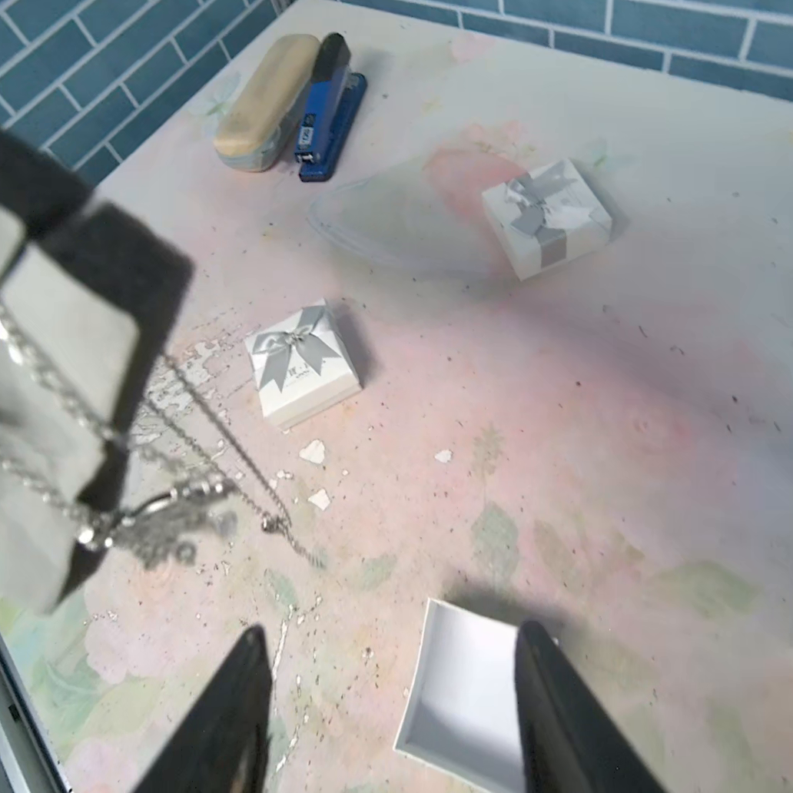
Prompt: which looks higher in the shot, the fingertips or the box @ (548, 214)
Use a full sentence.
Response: In the shot, the box @ (548, 214) appears higher than the fingertips.

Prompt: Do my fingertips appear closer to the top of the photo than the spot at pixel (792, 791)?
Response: Yes.

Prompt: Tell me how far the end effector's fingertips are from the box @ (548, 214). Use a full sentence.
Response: Measured at the fingertips, my distance to the box @ (548, 214) is 0.368 m.

